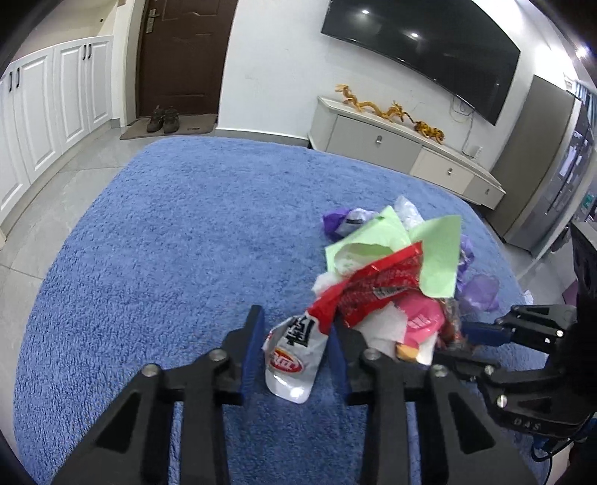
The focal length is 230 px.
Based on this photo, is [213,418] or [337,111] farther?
[337,111]

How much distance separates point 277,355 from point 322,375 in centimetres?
3.4

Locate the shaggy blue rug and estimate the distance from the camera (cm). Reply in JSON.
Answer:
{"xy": [168, 243], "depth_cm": 15.9}

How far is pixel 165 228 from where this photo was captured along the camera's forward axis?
0.168m

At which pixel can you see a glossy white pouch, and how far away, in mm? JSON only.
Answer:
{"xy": [291, 362], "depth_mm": 108}

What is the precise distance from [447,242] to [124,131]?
2163 millimetres

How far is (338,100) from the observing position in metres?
1.183

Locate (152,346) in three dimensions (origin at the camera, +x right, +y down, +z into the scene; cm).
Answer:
(-8.5, 5.6, 10.8)

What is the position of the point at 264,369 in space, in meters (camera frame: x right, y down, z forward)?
(-0.017, 0.065, 0.113)

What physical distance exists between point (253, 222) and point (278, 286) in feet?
0.216

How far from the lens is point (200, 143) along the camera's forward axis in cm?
27.6

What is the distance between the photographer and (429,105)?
116.4 centimetres

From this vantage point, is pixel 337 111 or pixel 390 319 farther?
pixel 337 111

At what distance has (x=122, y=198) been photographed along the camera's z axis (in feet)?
0.590

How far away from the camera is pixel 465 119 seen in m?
1.209

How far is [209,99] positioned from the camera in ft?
5.087

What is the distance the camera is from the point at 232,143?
290 millimetres

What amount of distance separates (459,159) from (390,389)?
1738 millimetres

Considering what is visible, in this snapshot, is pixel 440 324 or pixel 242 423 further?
pixel 440 324
